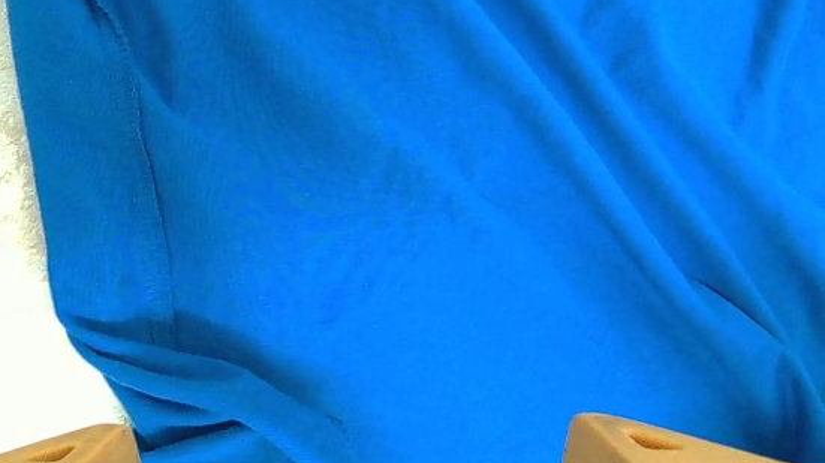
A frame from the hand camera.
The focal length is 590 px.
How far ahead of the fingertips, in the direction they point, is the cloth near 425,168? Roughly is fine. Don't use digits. Fourteen centimetres
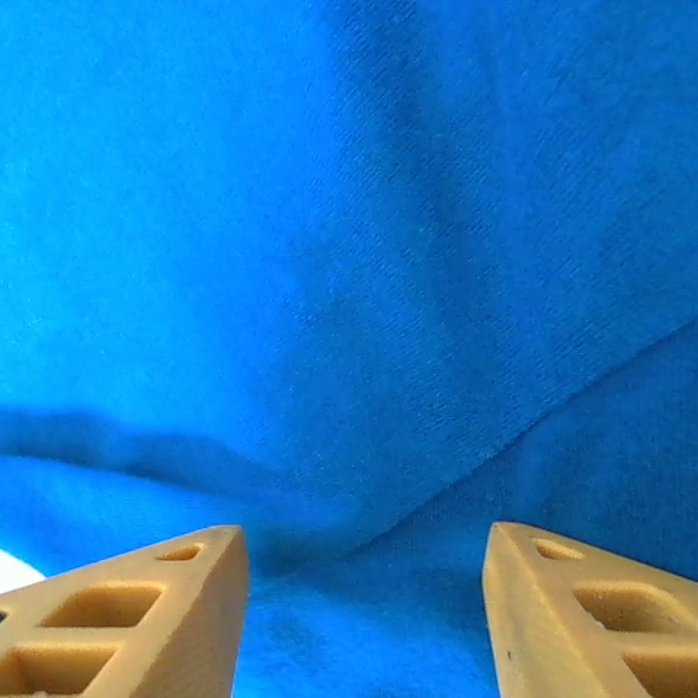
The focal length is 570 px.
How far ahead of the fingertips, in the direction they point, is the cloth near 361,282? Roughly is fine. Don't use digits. Two centimetres
